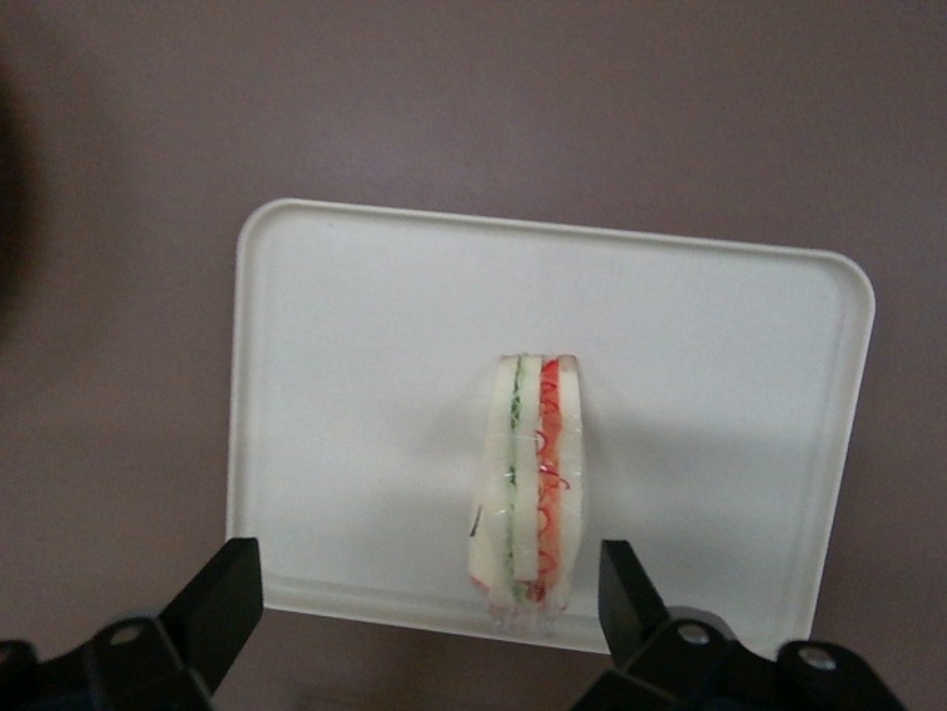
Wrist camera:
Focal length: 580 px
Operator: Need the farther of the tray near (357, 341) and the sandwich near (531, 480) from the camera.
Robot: It's the tray.
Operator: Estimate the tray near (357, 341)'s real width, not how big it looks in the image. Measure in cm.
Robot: Somewhere near 27.0 centimeters.
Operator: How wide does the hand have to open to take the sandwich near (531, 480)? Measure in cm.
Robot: Maybe 5.5 centimeters.
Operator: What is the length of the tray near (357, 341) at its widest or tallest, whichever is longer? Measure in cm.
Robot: Roughly 38.8 centimeters.
